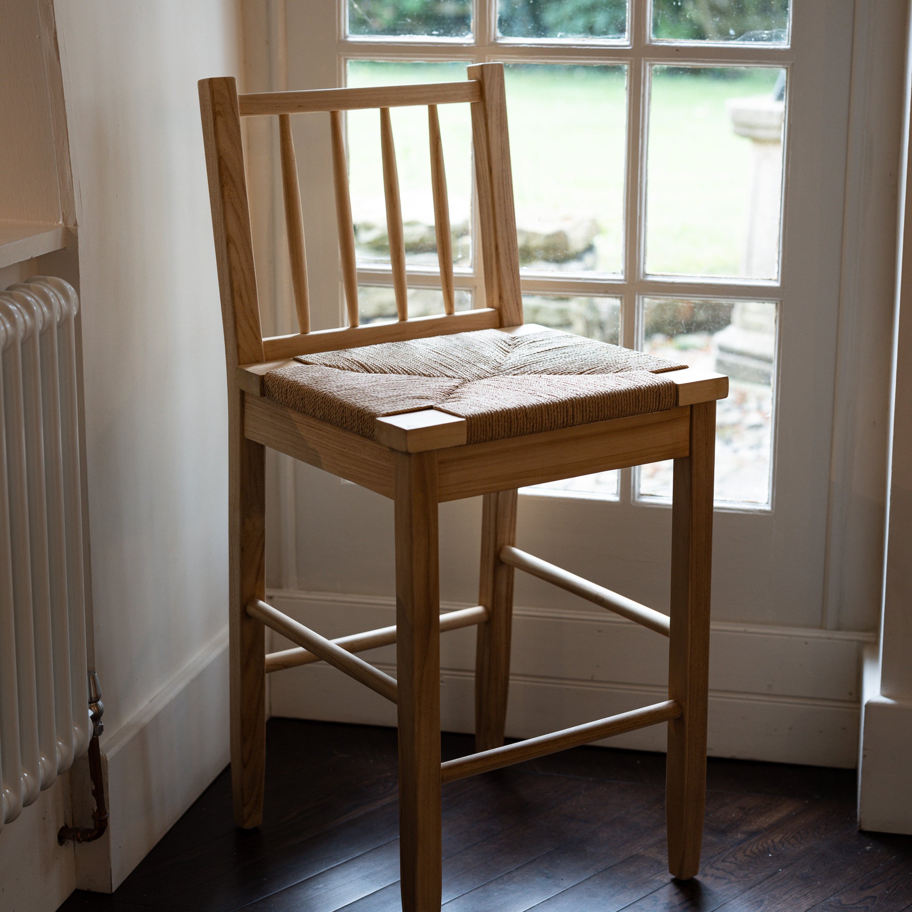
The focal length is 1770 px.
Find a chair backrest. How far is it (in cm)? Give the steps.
Position in the image: (339, 101)
Opposite edges: (213, 224), (511, 197)
Apparent size = √((511 − 213)² + (224 − 197)²) = 299 px
Actual size ≈ 39.2 cm
Distance = focal length × actual size ÷ apparent size = 1770 × 39.2 ÷ 299 = 232.1 cm
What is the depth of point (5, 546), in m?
2.003
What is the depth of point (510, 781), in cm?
260.9
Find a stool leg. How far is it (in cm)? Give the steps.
Position in the image: (691, 643)
Opposite edges: (680, 876), (698, 406)
Apparent size = √((698 − 680)² + (876 − 406)²) = 470 px
Actual size ≈ 60.0 cm
Distance = focal length × actual size ÷ apparent size = 1770 × 60.0 ÷ 470 = 226.0 cm
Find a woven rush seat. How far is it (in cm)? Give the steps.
Position in the image: (479, 382)
Opposite edges: (263, 386), (679, 367)
Apparent size = √((679 − 263)² + (386 − 367)²) = 416 px
Actual size ≈ 50.8 cm
Distance = focal length × actual size ÷ apparent size = 1770 × 50.8 ÷ 416 = 216.1 cm
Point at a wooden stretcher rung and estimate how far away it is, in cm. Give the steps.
Position in the image: (559, 741)
Opposite edges: (440, 774), (679, 707)
Apparent size = √((679 − 440)² + (774 − 707)²) = 248 px
Actual size ≈ 31.0 cm
Distance = focal length × actual size ÷ apparent size = 1770 × 31.0 ÷ 248 = 221.2 cm
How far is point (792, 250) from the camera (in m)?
2.505
